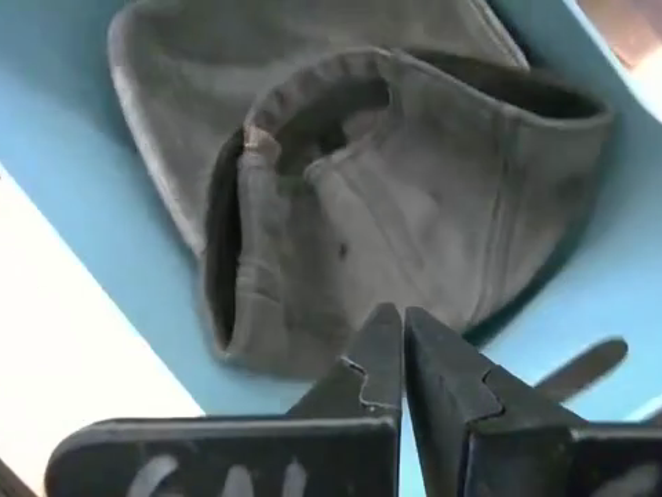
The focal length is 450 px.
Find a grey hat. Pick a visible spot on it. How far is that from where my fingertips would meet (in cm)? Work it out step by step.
Where the fingertips would meet: at (412, 330), depth ≈ 11.0 cm
Grey hat: at (403, 181), depth ≈ 21.1 cm
Ahead = object depth - fingertip depth = 21.1 - 11.0 = 10.1 cm
Right of the fingertips ≈ 0.5 cm
Down from the fingertips ≈ -5.2 cm
Total distance = sqrt(ahead^2 + right^2 + down^2) = sqrt(10.1^2 + 0.5^2 + (-5.2)^2) = 11.4 cm
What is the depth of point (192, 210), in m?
0.190
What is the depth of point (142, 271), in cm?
16.4
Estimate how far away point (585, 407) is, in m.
0.143
